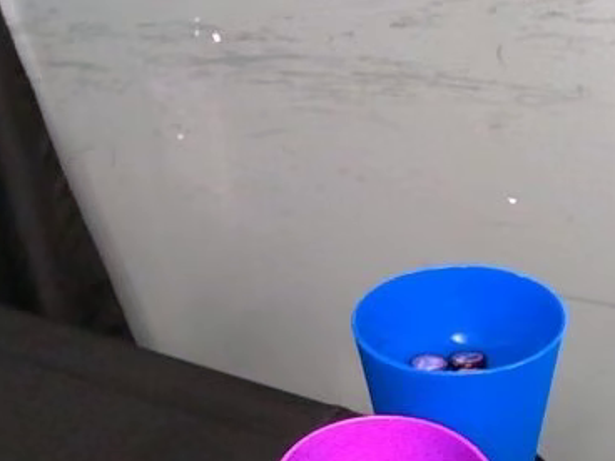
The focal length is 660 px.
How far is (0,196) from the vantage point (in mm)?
826

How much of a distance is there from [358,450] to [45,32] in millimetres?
839

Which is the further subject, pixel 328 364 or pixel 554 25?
pixel 328 364

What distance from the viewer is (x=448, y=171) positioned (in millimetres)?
618

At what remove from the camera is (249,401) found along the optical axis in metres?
0.444

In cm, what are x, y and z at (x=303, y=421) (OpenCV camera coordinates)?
(-0.3, 12.4, 42.0)

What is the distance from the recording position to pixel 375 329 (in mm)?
210

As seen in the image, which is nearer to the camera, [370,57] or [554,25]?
[554,25]

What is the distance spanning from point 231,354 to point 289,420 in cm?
52.3

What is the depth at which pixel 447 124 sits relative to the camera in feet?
1.968

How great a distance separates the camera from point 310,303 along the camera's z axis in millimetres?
798

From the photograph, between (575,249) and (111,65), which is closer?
(575,249)

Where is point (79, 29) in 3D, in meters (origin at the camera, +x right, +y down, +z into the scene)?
(-0.274, -0.241, 0.825)

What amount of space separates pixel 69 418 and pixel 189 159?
41.9 centimetres

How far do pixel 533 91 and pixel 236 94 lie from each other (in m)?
0.321

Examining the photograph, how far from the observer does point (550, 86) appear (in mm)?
533

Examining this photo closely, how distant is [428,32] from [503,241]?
201 mm

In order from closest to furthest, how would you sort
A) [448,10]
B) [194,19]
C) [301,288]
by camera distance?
[448,10] < [194,19] < [301,288]

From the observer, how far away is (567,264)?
587mm

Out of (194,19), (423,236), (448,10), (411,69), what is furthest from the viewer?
(194,19)

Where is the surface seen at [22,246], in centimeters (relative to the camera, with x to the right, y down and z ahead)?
(-36.6, 2.2, 86.2)

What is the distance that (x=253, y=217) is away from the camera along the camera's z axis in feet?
2.601

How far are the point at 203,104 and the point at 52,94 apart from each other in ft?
0.875
